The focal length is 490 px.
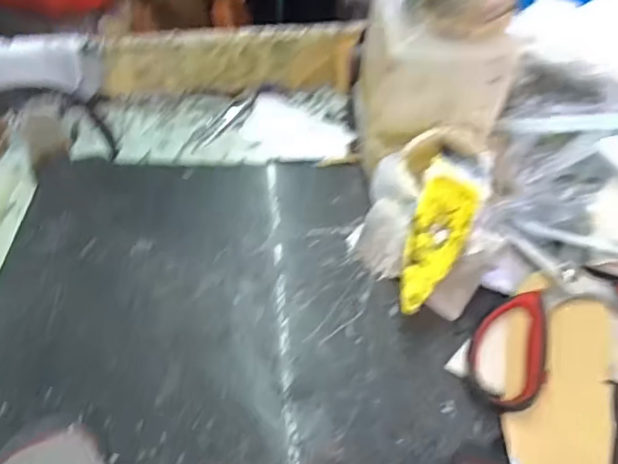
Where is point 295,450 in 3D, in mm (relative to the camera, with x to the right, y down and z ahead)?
(-10, 140, 319)

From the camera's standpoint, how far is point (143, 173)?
44.8 cm

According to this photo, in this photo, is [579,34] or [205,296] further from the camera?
[579,34]

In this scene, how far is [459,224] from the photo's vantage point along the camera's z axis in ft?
1.19

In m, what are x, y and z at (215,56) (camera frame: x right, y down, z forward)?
(-0.102, -0.189, 0.514)

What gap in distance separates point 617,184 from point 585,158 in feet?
0.10

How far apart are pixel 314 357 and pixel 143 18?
1.18 m

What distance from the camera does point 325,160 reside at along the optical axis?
492mm

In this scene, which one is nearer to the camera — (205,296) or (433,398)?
(433,398)

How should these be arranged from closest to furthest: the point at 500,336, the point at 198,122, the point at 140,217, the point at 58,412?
the point at 58,412 < the point at 500,336 < the point at 140,217 < the point at 198,122

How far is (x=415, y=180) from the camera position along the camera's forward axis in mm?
390

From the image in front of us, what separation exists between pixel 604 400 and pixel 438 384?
0.10 meters

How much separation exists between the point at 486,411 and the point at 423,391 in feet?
0.13

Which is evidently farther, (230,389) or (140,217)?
(140,217)

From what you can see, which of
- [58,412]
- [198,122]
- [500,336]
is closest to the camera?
[58,412]

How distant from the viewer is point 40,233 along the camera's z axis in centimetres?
40.2

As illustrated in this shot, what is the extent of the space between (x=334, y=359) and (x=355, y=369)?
16 millimetres

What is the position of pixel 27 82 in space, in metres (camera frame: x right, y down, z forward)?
(-0.317, -0.168, 0.515)

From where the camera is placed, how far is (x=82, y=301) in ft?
1.21

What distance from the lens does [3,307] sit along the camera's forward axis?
36.0 centimetres

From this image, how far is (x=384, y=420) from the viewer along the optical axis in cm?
33.4

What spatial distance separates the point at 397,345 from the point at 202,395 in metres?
0.14

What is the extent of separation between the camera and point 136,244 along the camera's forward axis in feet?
1.32
